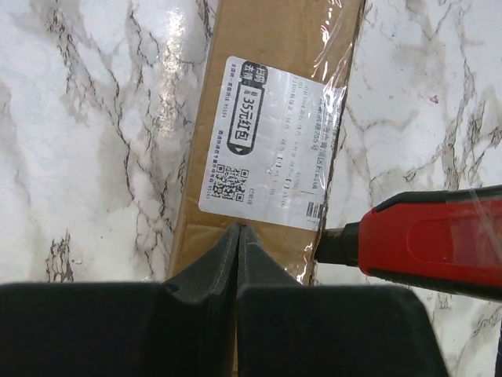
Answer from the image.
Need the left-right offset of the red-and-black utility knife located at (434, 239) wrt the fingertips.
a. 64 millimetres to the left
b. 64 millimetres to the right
b

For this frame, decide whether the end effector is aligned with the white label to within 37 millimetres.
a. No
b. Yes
b

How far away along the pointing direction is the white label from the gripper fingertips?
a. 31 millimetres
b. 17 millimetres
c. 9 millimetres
a

